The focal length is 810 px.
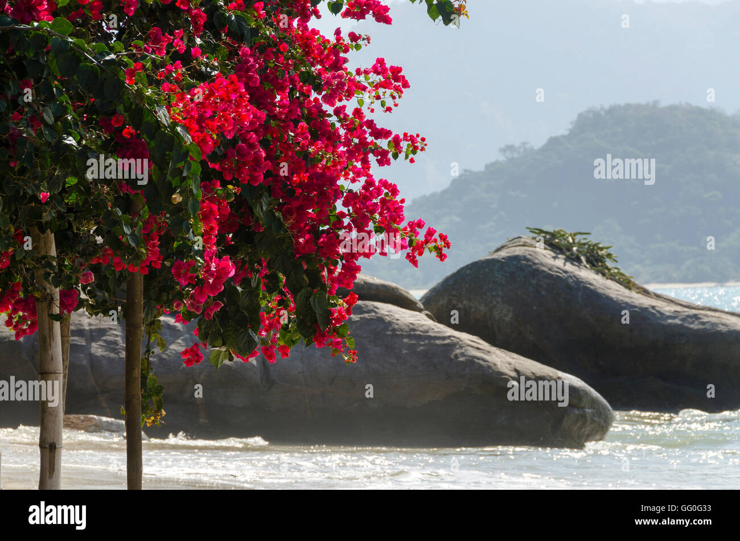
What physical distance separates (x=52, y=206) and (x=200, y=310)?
30.0 inches

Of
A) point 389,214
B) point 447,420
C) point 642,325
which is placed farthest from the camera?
point 642,325

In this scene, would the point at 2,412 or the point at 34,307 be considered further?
the point at 2,412

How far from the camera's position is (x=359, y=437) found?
9.73 metres

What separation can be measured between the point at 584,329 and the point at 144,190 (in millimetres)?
11346

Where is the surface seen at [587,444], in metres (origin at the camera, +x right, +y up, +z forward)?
(2.74, -2.20, 10.16)

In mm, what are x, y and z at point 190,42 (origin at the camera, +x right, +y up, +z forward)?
(-831, 1056, 3730)

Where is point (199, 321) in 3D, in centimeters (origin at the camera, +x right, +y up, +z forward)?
(-83, -25, 391)

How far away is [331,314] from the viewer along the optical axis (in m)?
3.84

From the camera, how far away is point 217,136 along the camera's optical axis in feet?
10.3

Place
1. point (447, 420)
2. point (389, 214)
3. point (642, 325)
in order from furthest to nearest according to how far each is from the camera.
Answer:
point (642, 325)
point (447, 420)
point (389, 214)

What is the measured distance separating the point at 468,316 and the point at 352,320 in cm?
416

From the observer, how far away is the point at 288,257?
12.3 ft

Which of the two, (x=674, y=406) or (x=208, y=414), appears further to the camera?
(x=674, y=406)

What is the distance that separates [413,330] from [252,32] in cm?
676

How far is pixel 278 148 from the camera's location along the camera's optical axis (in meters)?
3.79

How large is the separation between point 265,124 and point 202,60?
47cm

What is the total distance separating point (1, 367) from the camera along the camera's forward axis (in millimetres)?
10109

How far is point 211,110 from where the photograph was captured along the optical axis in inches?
114

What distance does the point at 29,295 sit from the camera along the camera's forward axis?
4.29m

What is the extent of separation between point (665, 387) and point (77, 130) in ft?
40.4

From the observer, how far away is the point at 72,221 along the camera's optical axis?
3.79m

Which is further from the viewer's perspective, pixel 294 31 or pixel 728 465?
pixel 728 465
